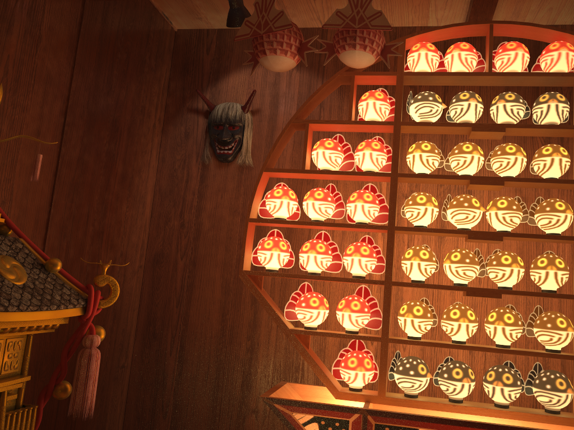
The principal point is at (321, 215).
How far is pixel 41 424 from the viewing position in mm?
2058

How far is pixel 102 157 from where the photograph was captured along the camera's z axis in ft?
7.77

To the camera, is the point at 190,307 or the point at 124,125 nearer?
the point at 124,125

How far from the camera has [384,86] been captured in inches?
108

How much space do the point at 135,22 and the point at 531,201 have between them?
2249 millimetres

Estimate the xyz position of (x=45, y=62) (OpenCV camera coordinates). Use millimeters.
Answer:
(-1100, -605, 1970)

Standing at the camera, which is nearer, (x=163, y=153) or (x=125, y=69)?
(x=125, y=69)

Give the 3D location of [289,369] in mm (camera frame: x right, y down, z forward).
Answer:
(-168, 808, 2582)

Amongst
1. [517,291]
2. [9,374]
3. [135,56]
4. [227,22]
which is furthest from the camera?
[135,56]

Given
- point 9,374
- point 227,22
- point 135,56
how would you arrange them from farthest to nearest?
point 135,56, point 227,22, point 9,374

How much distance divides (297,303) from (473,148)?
0.95 m

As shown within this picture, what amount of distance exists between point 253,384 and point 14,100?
5.61ft

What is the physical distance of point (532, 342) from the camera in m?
2.42

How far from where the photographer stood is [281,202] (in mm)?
2073

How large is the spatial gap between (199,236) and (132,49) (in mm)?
1046

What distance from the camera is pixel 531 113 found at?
260 cm

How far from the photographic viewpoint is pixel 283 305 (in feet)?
8.67

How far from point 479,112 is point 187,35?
1.88 meters

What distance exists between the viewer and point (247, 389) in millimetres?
2601

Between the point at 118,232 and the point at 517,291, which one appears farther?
the point at 118,232

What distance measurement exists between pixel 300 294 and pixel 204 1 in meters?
1.71

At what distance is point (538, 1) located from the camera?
2.47 metres

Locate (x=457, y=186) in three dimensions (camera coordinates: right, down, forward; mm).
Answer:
(711, -152, 2601)
